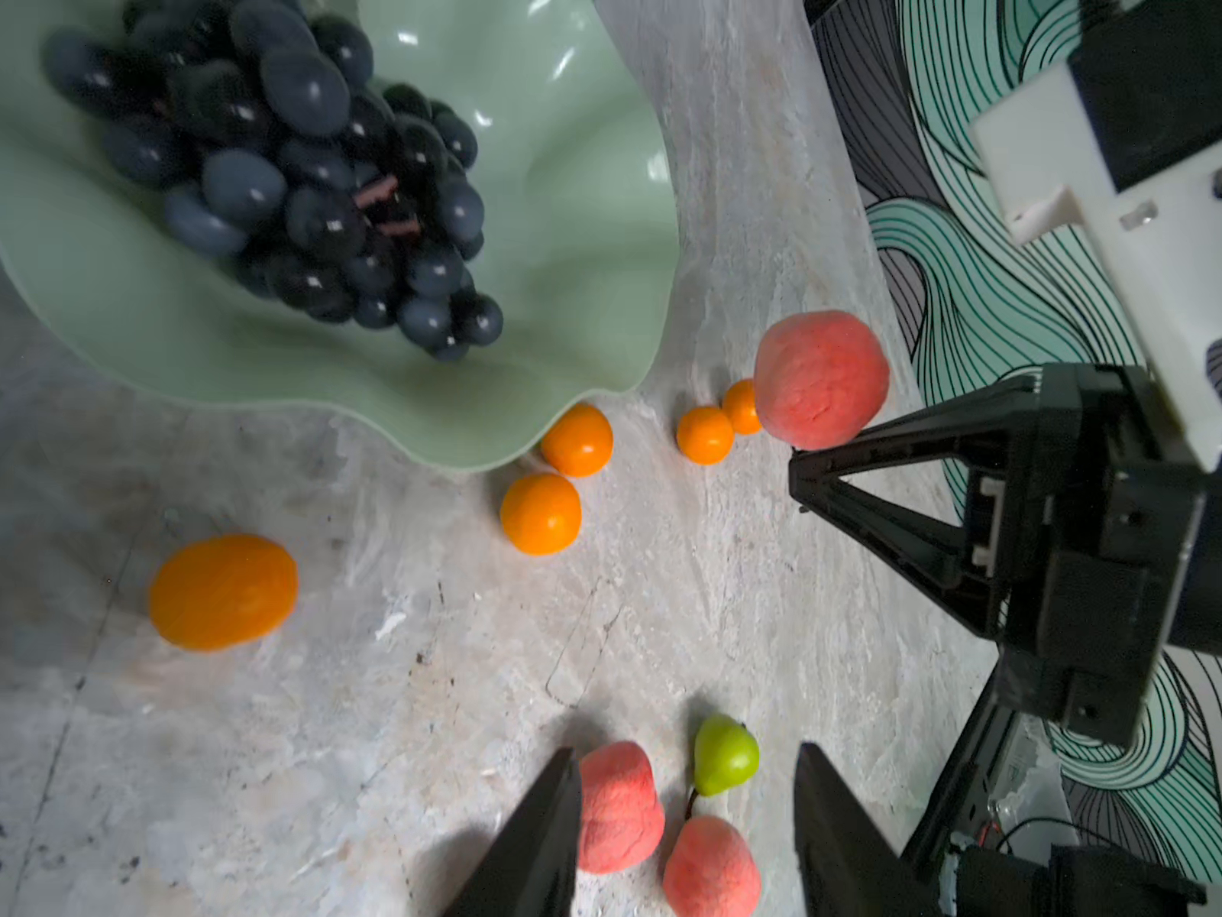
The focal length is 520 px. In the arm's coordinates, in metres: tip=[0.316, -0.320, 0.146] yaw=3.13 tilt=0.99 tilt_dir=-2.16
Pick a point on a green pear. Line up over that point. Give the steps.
Green pear: at (725, 750)
Where the gripper would land: (444, 709)
Gap right in the picture ≈ 0.127 m
Gap up in the picture ≈ -0.025 m
Picture right, in the arm's axes = (cos(yaw), sin(yaw)) = (cos(3.13), sin(3.13)) = (-1.000, 0.012)
Picture up, in the arm's axes = (-sin(yaw), cos(yaw)) = (-0.012, -1.000)
Move = gap right · picture right + gap up · picture up = 0.127 · (-1.000, 0.012) + (-0.025) · (-0.012, -1.000) = (-0.127, 0.027) m
Target = tip + move = (0.316, -0.320) + (-0.127, 0.027) = (0.189, -0.293) m
Distance to move = √((-0.127)² + 0.027²) = 0.130 m
Already lined up (within 0.02 m)? 0.130 ≥ 0.02, so no
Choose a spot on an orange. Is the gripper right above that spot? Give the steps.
Orange: at (221, 594)
Where the gripper would land: (444, 709)
Gap right in the picture ≈ -0.070 m
Gap up in the picture ≈ 0.033 m
Picture right, in the arm's axes = (cos(yaw), sin(yaw)) = (cos(3.13), sin(3.13)) = (-1.000, 0.012)
Picture up, in the arm's axes = (-sin(yaw), cos(yaw)) = (-0.012, -1.000)
Move = gap right · picture right + gap up · picture up = -0.070 · (-1.000, 0.012) + 0.033 · (-0.012, -1.000) = (0.070, -0.034) m
Target = tip + move = (0.316, -0.320) + (0.070, -0.034) = (0.386, -0.354) m
Distance to move = √(0.070² + (-0.034)²) = 0.078 m
Lined up (within 0.02 m)? 0.078 ≥ 0.02, so no
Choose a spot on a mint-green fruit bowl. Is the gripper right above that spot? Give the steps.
Mint-green fruit bowl: at (145, 307)
Where the gripper would land: (444, 709)
Gap right in the picture ≈ -0.097 m
Gap up in the picture ≈ 0.094 m
Picture right, in the arm's axes = (cos(yaw), sin(yaw)) = (cos(3.13), sin(3.13)) = (-1.000, 0.012)
Picture up, in the arm's axes = (-sin(yaw), cos(yaw)) = (-0.012, -1.000)
Move = gap right · picture right + gap up · picture up = -0.097 · (-1.000, 0.012) + 0.094 · (-0.012, -1.000) = (0.096, -0.095) m
Target = tip + move = (0.316, -0.320) + (0.096, -0.095) = (0.412, -0.415) m
Distance to move = √(0.096² + (-0.095)²) = 0.135 m
Lined up (within 0.02 m)? 0.135 ≥ 0.02, so no
